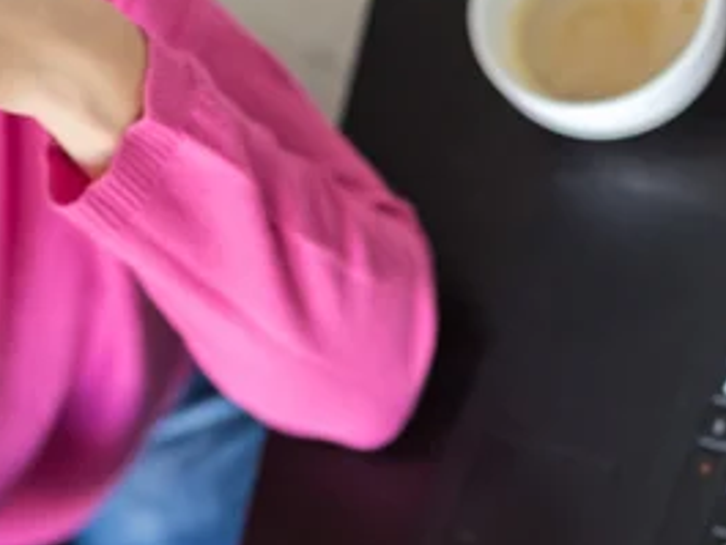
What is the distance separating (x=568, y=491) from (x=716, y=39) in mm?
211

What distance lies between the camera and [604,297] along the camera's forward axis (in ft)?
2.34

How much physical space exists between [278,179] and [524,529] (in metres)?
0.20

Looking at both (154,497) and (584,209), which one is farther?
(154,497)

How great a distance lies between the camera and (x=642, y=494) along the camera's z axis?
68cm

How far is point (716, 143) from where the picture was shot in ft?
2.35

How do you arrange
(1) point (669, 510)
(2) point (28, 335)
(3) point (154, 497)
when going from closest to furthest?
1. (1) point (669, 510)
2. (2) point (28, 335)
3. (3) point (154, 497)

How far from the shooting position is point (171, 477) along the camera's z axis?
3.23 ft

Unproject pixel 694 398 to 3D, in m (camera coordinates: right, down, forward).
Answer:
(0.15, 0.06, 0.67)

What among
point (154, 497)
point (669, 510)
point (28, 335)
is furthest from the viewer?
point (154, 497)

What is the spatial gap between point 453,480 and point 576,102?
19cm

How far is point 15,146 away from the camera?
29.1 inches

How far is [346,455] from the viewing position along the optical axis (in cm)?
75

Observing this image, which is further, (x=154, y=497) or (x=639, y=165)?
(x=154, y=497)

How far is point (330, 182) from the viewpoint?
2.38 feet

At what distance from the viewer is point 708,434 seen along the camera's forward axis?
26.1 inches

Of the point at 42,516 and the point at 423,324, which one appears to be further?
the point at 42,516

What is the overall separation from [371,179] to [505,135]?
0.07 meters

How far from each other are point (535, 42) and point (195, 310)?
206 millimetres

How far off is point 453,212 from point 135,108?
0.57 feet

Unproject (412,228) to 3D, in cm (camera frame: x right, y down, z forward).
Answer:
(2, -2, 73)

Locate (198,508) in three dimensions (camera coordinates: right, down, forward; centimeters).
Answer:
(-11, 15, 98)

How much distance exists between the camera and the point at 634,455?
0.69 metres
